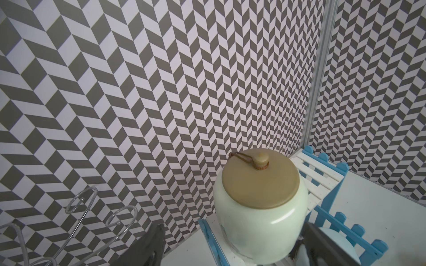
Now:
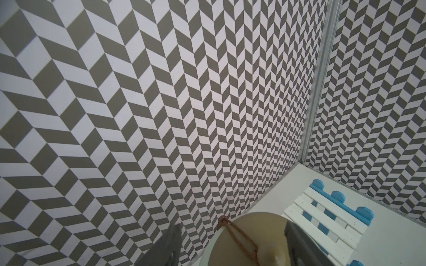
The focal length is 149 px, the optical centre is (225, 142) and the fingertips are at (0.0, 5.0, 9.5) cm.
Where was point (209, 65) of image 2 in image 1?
[203, 56]
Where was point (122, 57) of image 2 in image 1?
[131, 49]
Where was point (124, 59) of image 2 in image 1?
[133, 52]
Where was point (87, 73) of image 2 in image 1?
[105, 61]
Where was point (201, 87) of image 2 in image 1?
[196, 75]
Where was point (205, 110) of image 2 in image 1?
[200, 95]
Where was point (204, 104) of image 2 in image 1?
[199, 90]
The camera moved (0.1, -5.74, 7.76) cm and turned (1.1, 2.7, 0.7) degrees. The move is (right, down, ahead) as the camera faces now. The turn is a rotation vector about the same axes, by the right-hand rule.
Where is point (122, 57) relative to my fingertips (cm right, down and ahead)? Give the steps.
Match in image 1: (131, 49)
Lens distortion: small
Without the rotation = (131, 49) rotated by (-1.1, -2.7, -0.7) degrees = (121, 51)
Disparity in y = 51 - 57 = -6 px, too small to triangulate
Depth by eye ≈ 19.0 cm
Right of the camera ≈ -13.3 cm
Down from the camera ≈ -10.3 cm
From the fingertips = (right, down, depth) - fingertips = (-13.3, -10.3, 19.0) - (0.0, 5.0, 9.5) = (-13.3, -15.3, 9.5) cm
Between the fingers? no
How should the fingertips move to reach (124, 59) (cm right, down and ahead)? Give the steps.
Match in image 1: (133, 52)
Lens distortion: small
Without the rotation = (133, 52) rotated by (-1.1, -2.7, -0.7) degrees = (123, 54)
Disparity in y = 54 - 59 = -5 px, too small to triangulate
Depth by eye ≈ 19.3 cm
Right of the camera ≈ -13.2 cm
Down from the camera ≈ -10.1 cm
From the fingertips = (right, down, depth) - fingertips = (-13.2, -10.1, 19.3) - (0.0, 5.0, 9.5) = (-13.2, -15.1, 9.8) cm
Between the fingers? no
